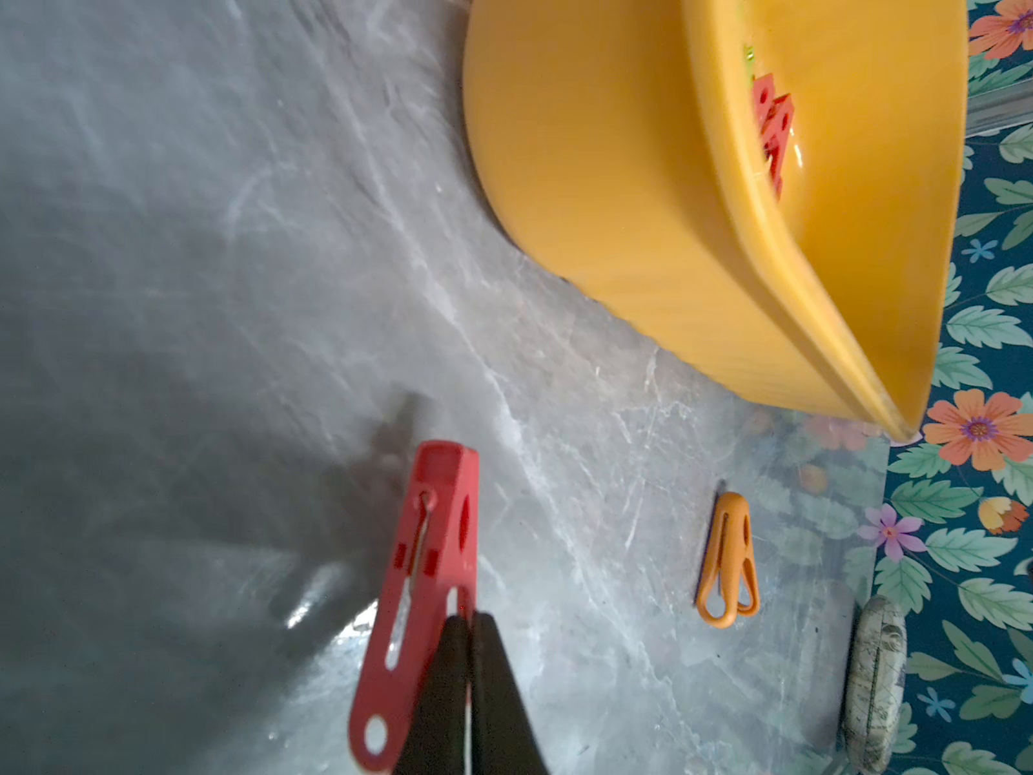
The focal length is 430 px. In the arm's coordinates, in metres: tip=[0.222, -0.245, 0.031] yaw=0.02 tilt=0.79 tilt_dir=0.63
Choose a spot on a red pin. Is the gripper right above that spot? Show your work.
Red pin: at (433, 577)
Going straight down, the gripper lands at: (424, 595)
Gap right in the picture ~ -0.015 m (measured parallel to the ground, though from here the point appears right of the landing spot)
Gap up in the picture ~ 0.017 m
Picture right, in the arm's axes = (cos(yaw), sin(yaw)) = (cos(0.02), sin(0.02)) = (1.000, 0.020)
Picture up, in the arm's axes = (-sin(yaw), cos(yaw)) = (-0.020, 1.000)
Move = gap right * picture right + gap up * picture up = -0.015 * (1.000, 0.020) + 0.017 * (-0.020, 1.000) = (-0.015, 0.017) m
New position = tip + move = (0.222, -0.245) + (-0.015, 0.017) = (0.207, -0.228) m
Length of the move = sqrt((-0.015)**2 + 0.017**2) = 0.023 m
Lined up (within 0.02 m)? 0.023 >= 0.02, so no
